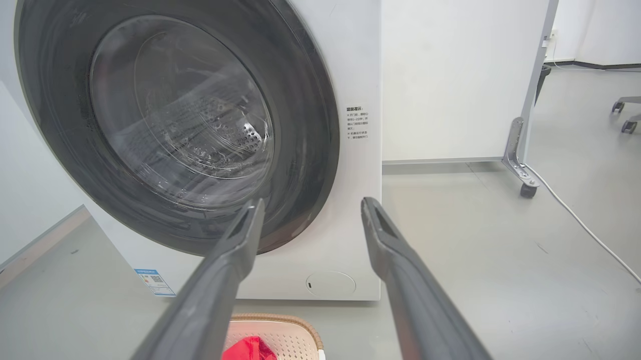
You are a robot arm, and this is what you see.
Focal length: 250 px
Locate a dark round door with one point.
Answer:
(180, 120)
Give a pixel on a printed notice, and its distance along the optical axis in cm.
Answer:
(357, 123), 36.2cm
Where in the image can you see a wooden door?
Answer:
wooden door not visible
